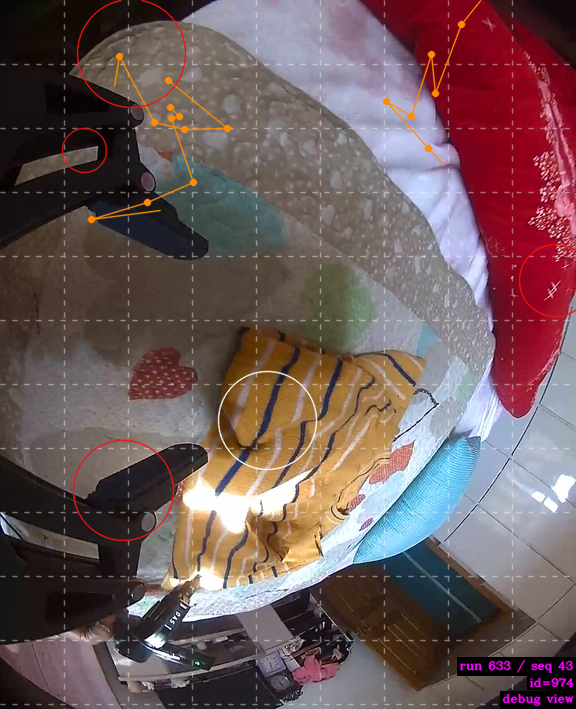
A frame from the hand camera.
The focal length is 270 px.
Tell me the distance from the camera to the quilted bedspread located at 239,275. 165 mm
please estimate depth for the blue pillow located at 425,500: 501 mm
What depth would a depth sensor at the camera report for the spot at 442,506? 495 mm
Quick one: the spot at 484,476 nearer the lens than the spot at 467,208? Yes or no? no
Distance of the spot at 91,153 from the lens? 90 mm
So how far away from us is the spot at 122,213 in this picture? 64 mm
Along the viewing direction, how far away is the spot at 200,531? 222 mm
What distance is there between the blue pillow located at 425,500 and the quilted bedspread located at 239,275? 637 mm
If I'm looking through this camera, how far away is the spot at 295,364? 185 mm
